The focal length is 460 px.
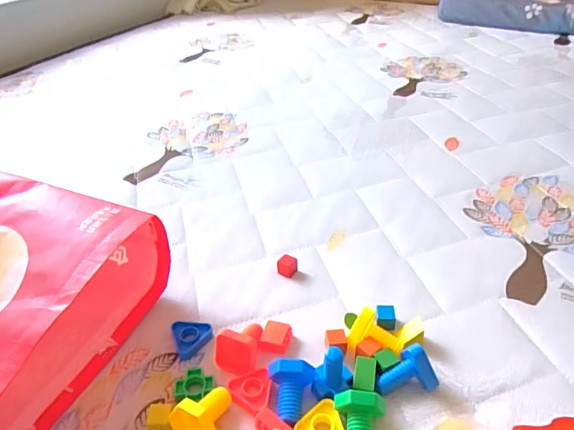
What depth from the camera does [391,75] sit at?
3.600ft

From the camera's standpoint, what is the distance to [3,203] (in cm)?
51.4

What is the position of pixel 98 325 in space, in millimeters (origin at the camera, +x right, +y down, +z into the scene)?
(-210, 123, 516)

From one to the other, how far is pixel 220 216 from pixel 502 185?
0.443 meters

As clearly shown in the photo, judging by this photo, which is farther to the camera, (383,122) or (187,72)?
(187,72)

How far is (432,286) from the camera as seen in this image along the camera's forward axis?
570mm

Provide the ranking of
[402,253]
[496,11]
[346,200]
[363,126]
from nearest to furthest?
1. [402,253]
2. [346,200]
3. [363,126]
4. [496,11]

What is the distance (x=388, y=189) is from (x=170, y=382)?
0.439 m

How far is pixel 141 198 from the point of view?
0.725 meters

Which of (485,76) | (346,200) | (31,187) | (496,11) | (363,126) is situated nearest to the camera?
(31,187)

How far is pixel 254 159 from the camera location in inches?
32.24

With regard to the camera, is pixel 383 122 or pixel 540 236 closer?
pixel 540 236

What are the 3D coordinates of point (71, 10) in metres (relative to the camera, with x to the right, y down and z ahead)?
(-0.600, -0.570, 1.290)

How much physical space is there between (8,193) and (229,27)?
1.047 meters

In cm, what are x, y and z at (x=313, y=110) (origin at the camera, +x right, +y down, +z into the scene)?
(5.4, -21.6, 96.0)

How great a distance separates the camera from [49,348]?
479 millimetres

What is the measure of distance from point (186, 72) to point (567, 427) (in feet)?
3.333

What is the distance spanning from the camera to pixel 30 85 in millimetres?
1055

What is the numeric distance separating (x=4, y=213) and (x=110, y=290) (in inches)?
5.58

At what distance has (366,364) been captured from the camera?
0.463 m

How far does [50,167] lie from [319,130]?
0.490 metres

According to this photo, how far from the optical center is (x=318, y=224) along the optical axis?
675 millimetres

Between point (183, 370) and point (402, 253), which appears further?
point (402, 253)
